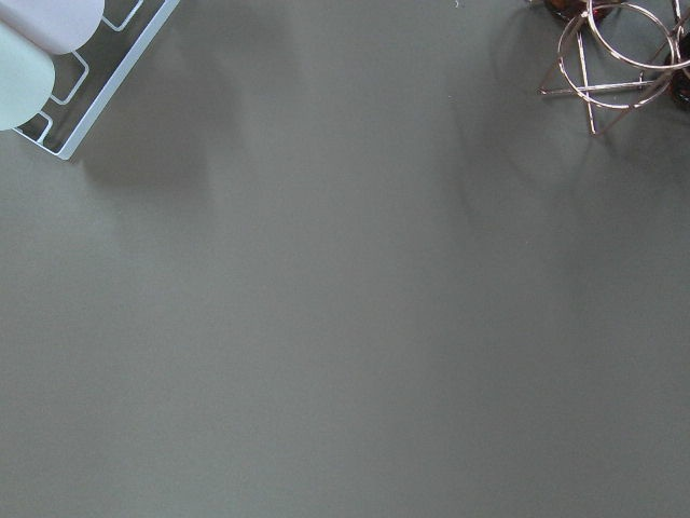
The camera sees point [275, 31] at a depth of 46 cm.
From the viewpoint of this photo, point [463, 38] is 44 cm away.
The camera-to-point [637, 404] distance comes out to 39 cm.
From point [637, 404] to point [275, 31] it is 44 cm.
